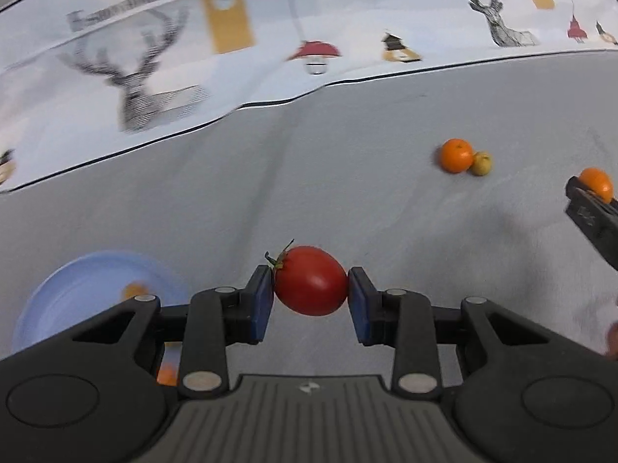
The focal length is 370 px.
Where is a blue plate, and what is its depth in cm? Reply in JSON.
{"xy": [90, 283], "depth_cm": 29.5}
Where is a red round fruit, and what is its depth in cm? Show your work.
Position in the image: (312, 285)
Edge pixels: (310, 246), (310, 315)
Apparent size = 315 − 246 = 69 px
Physical size ≈ 2.8 cm
Depth = focal length × physical size ÷ apparent size = 370 × 2.8 ÷ 69 = 15.0 cm
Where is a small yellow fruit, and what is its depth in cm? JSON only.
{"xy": [482, 161], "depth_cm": 38.0}
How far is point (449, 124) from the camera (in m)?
0.435
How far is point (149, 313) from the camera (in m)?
0.086
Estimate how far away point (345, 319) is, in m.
0.296
